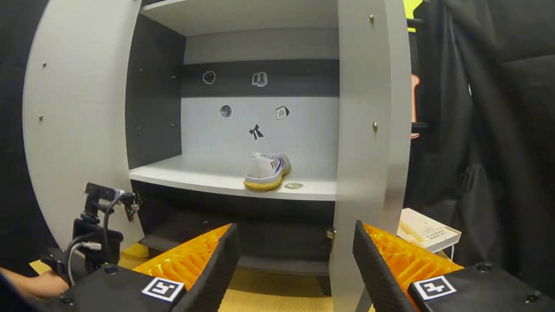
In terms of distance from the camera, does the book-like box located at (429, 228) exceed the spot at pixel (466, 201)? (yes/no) no
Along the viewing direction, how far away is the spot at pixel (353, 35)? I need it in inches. 9.3 in
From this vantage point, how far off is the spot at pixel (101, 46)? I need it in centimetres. 34.8 cm
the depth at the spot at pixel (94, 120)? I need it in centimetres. 38.2 cm
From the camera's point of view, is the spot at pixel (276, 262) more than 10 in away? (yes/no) yes
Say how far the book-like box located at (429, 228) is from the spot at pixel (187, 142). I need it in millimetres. 823 mm
